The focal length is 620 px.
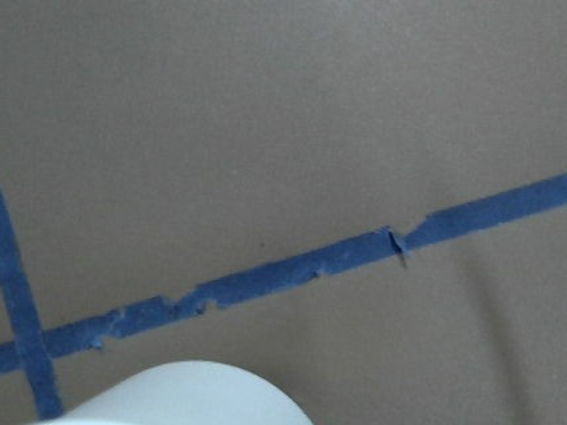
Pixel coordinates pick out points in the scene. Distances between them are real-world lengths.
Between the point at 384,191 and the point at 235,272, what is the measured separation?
56mm

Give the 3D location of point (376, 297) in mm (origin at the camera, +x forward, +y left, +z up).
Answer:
(200, -30, -28)

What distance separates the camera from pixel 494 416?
197 millimetres

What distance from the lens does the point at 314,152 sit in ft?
0.667

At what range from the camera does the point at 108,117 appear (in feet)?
0.672

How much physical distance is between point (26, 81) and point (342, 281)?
0.409 ft

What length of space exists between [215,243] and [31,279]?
0.062 metres

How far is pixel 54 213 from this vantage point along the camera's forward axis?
203 millimetres

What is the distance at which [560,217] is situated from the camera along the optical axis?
20.1 cm

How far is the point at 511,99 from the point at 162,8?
119 millimetres

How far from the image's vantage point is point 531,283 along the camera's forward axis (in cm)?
20.0

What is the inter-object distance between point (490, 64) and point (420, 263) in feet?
0.225

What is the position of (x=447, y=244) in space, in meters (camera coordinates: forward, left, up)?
(0.201, -0.053, -0.010)

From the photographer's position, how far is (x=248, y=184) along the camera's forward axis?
0.203m

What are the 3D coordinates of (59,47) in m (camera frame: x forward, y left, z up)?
(0.207, 0.075, 0.055)

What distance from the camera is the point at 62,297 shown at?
0.201m

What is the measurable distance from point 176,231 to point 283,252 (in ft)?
0.118

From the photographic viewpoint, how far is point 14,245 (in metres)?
0.203
